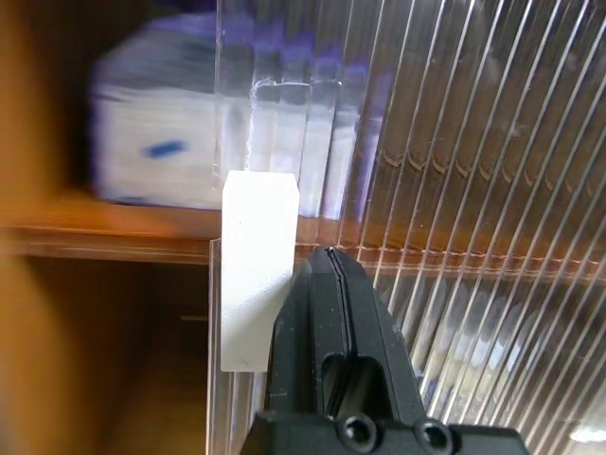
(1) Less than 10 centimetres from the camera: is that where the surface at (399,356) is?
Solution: Yep.
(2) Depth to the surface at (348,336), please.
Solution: Approximately 7.0 centimetres.
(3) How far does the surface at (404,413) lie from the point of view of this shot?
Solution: Approximately 6.1 centimetres.
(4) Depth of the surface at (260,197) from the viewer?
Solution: Approximately 9.0 centimetres.
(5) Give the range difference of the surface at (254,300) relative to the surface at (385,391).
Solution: Approximately 3.0 centimetres.
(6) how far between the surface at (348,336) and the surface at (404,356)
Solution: Approximately 1.1 centimetres.
